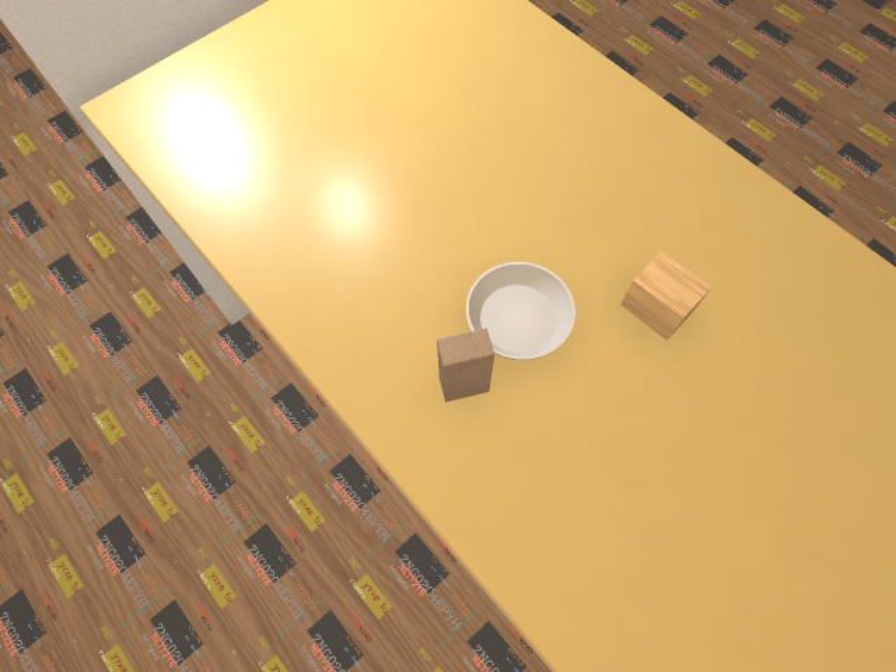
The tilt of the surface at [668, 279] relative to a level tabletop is 0°.
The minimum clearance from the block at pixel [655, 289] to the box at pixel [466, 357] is 15.8 centimetres.
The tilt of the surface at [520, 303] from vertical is 90°.
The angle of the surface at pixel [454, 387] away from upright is 0°.
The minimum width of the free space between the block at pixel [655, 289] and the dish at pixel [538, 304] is 5.3 centimetres.
